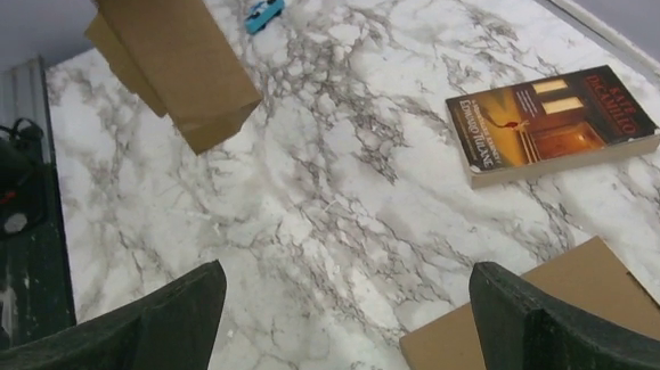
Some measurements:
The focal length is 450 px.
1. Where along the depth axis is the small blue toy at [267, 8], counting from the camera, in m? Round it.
It's about 0.70m away.
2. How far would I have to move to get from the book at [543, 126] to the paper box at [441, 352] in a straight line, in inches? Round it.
They're about 11in apart.
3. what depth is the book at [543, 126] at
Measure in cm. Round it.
The depth is 49cm.
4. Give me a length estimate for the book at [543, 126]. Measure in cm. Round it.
Roughly 20cm.
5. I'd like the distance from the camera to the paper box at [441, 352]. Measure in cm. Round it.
Somewhere near 37cm.
